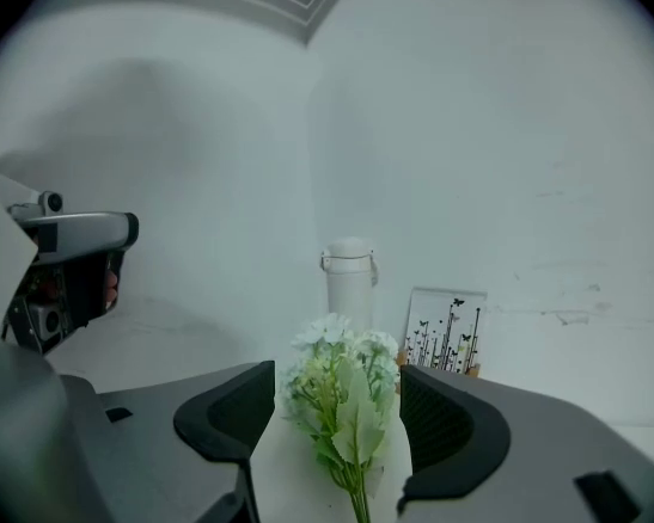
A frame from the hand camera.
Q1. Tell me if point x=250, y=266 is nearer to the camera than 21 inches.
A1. Yep

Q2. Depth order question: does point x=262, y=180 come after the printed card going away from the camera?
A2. Yep

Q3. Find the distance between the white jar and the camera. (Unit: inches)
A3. About 9.5 inches

